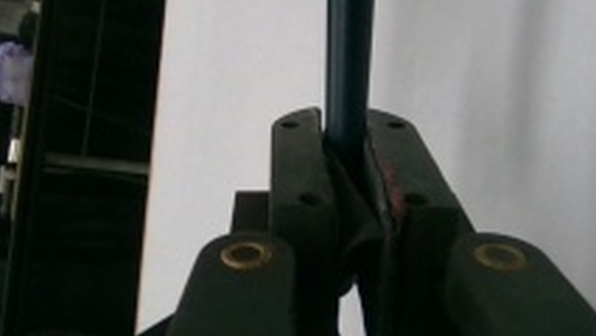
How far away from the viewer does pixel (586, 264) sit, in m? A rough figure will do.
0.11 meters
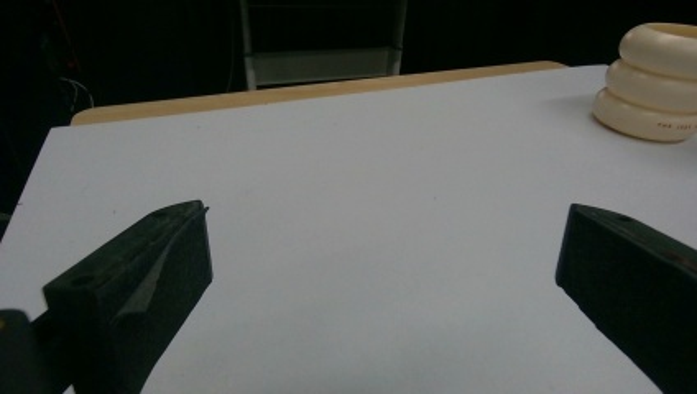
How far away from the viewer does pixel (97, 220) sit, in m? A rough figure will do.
0.24 meters
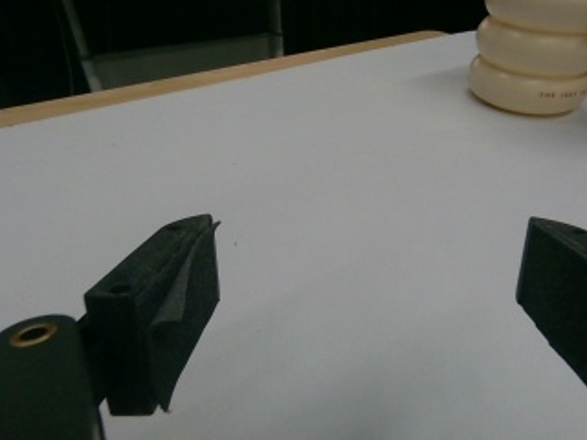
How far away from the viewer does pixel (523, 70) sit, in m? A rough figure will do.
0.30 meters
